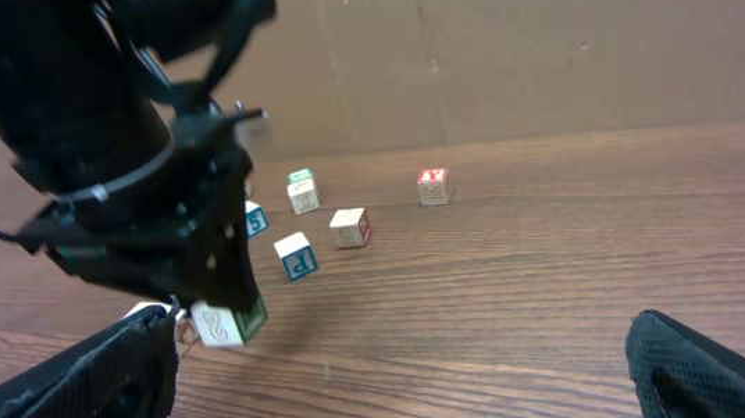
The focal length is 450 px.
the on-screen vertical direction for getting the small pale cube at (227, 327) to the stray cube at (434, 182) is up
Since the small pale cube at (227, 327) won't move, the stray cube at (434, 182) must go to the left in the image to meet it.
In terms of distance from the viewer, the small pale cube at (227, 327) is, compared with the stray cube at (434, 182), closer.
